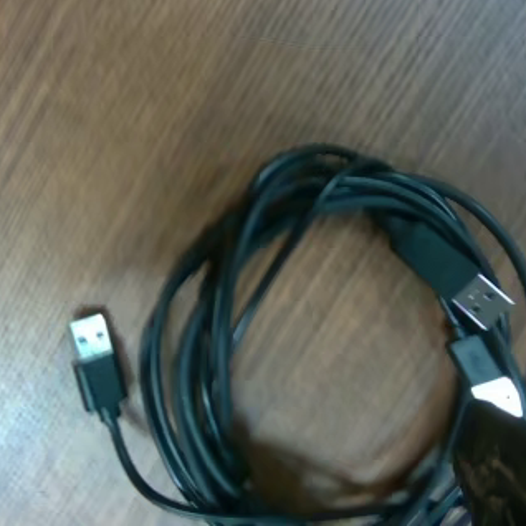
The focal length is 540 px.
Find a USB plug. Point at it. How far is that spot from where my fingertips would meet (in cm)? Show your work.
Where the fingertips would meet: pixel (202, 419), depth ≈ 9.5 cm
USB plug: pixel (98, 371), depth ≈ 17.7 cm
Ahead = object depth - fingertip depth = 17.7 - 9.5 = 8.2 cm
Right of the fingertips ≈ -3.5 cm
Down from the fingertips ≈ 1.3 cm
Distance = √(ahead² + right² + down²) = √(8.2² + (-3.5)² + 1.3²) = 9.0 cm
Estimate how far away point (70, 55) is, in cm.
17.3
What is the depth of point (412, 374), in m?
0.189
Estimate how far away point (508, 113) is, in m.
0.183
